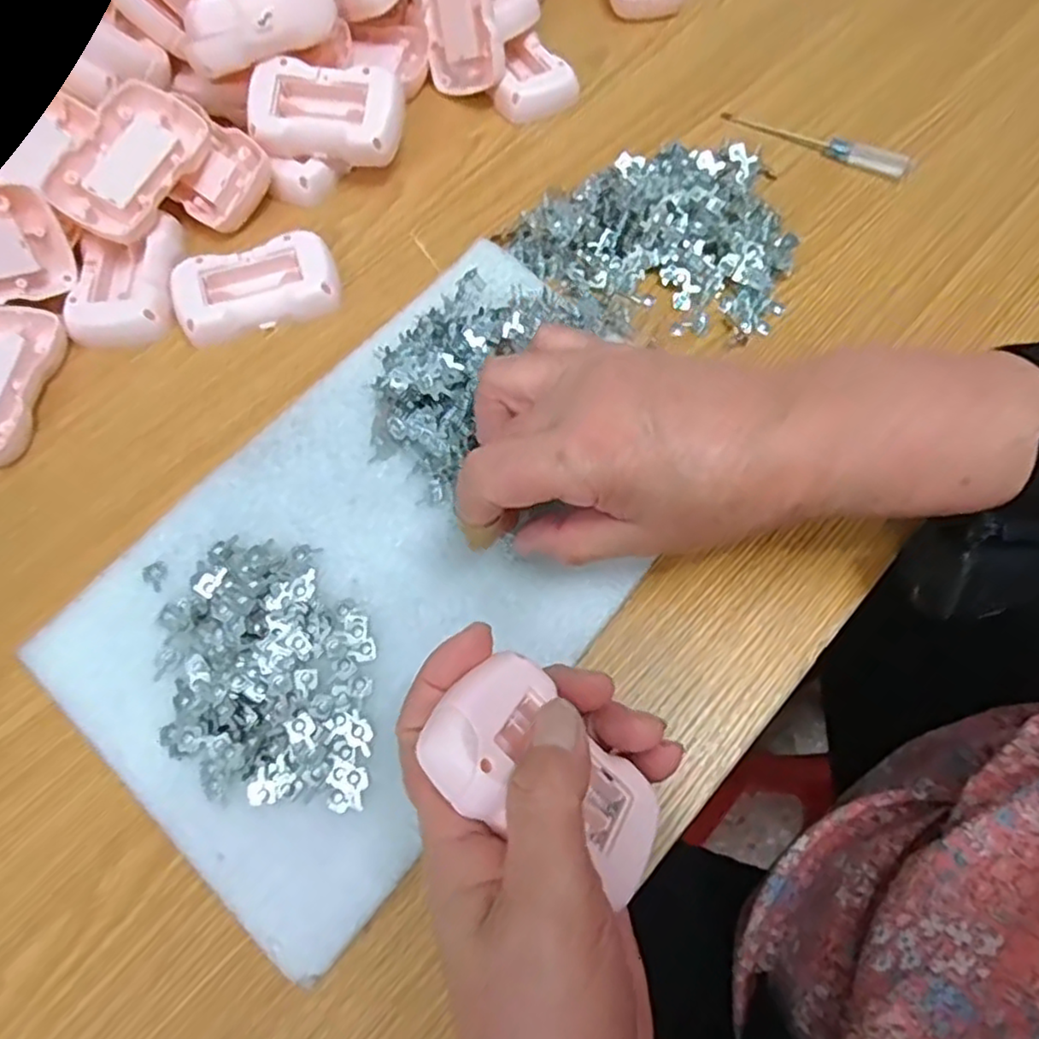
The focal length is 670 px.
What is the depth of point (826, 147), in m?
0.416
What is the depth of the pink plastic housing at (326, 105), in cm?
38.7
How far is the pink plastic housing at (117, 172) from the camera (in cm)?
37.1
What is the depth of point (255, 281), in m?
0.357
